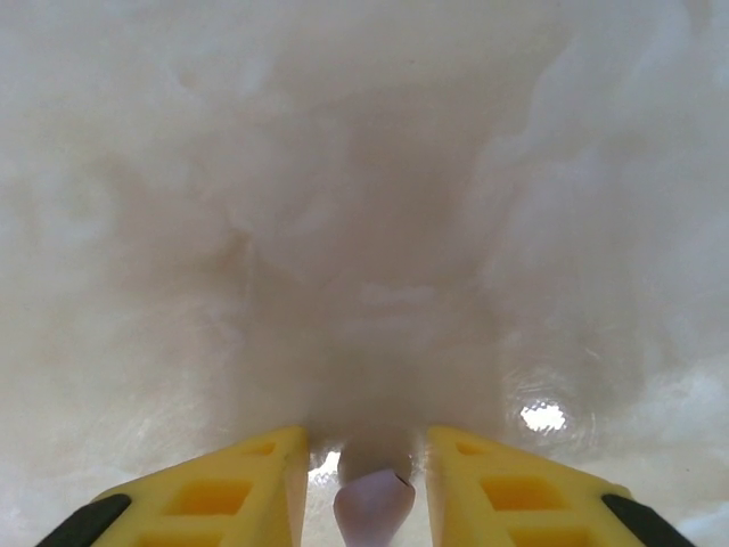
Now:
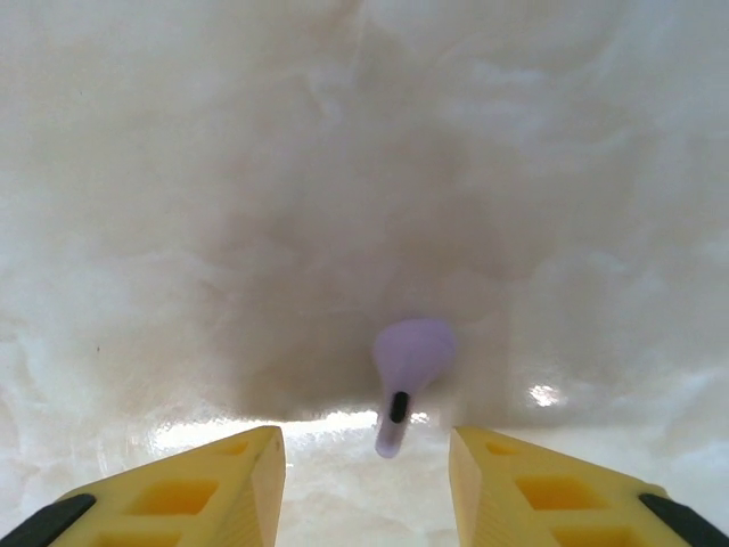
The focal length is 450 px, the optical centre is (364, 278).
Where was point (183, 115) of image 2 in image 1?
[95, 350]
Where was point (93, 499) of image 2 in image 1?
on the gripper
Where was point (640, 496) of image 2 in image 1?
on the gripper
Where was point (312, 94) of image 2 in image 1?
[214, 324]
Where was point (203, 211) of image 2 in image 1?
[125, 430]
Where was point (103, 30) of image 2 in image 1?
[9, 283]
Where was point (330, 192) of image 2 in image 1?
[243, 406]
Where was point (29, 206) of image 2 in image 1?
out of view
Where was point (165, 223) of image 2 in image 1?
[90, 443]
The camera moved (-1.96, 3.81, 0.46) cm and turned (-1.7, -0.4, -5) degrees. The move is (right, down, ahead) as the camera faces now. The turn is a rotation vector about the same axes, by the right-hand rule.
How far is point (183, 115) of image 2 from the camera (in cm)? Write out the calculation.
Match in image 1: (95, 350)
Lens distortion: small
Corrected for the turn = (95, 350) rotated by (1.7, 0.4, 5) degrees = (96, 313)
Shift in y = 313 - 115 = 198 px
Pixels from centre = 313 - 278 = 35 px
Depth = (focal length * move down - pixels from centre * move ahead) / shift = (450 * 3.81 - 35 * 0.46) / 198 = (1714.5 - 16.1) / 198 = 1698.4 / 198 = 8.6 cm
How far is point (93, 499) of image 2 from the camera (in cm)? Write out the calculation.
Match in image 1: it moves with the camera, so can't triangulate
Depth: about 6.3 cm
